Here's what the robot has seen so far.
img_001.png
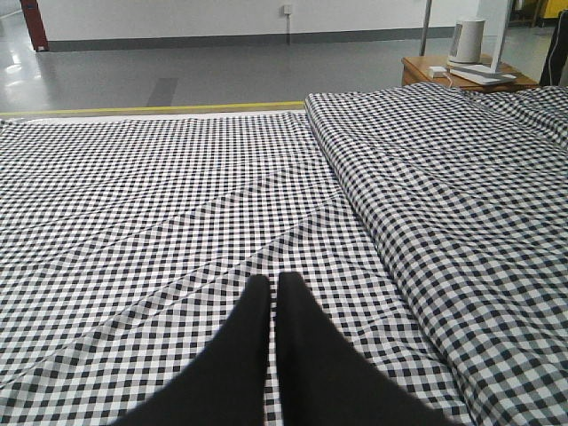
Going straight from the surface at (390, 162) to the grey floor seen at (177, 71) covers 328 cm.
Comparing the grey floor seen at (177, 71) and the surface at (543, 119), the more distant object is the grey floor seen at (177, 71).
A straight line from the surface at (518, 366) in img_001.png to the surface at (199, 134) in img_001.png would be 105 cm long.
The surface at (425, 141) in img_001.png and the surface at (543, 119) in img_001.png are 40 cm apart.
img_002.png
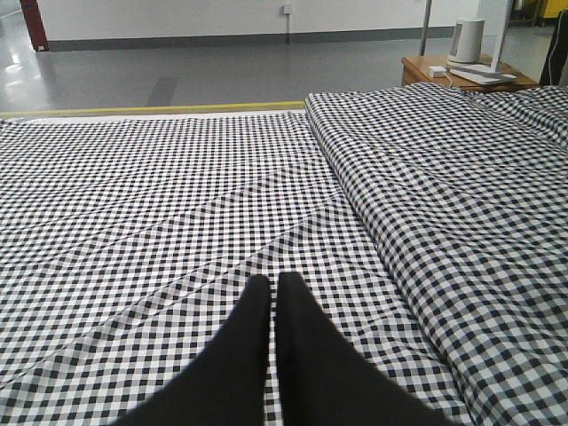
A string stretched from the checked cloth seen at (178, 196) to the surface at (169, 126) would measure 46 cm.
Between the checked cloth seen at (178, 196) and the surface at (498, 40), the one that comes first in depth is the checked cloth seen at (178, 196).
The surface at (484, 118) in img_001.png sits 114 cm from the camera.
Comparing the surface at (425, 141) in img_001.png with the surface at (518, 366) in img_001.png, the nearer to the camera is the surface at (518, 366) in img_001.png.
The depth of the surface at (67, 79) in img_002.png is 378 cm.
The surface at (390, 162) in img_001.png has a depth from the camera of 97 cm.
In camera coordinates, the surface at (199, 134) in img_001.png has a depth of 134 cm.
